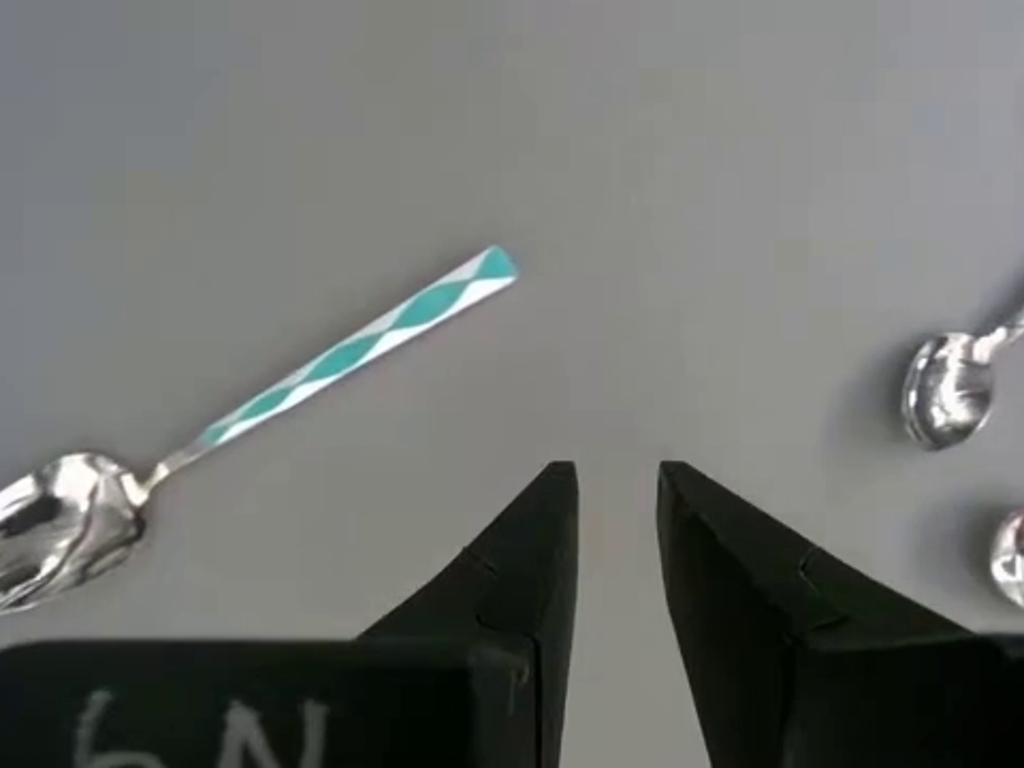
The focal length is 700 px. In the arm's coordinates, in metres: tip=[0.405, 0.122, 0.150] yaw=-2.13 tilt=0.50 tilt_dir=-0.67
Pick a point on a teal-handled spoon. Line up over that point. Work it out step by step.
Teal-handled spoon: at (229, 436)
Going straight down, the gripper lands at: (568, 485)
Gap right in the picture ~ -0.116 m
Gap up in the picture ~ 0.016 m
Picture right, in the arm's axes = (cos(yaw), sin(yaw)) = (cos(-2.13), sin(-2.13)) = (-0.531, -0.848)
Picture up, in the arm's axes = (-sin(yaw), cos(yaw)) = (0.848, -0.531)
Move = gap right * picture right + gap up * picture up = -0.116 * (-0.531, -0.848) + 0.016 * (0.848, -0.531) = (0.075, 0.090) m
New position = tip + move = (0.405, 0.122) + (0.075, 0.090) = (0.480, 0.212) m
Length of the move = sqrt(0.075**2 + 0.090**2) = 0.117 m
Lined up before moving (within 0.02 m)? 0.117 >= 0.02, so no
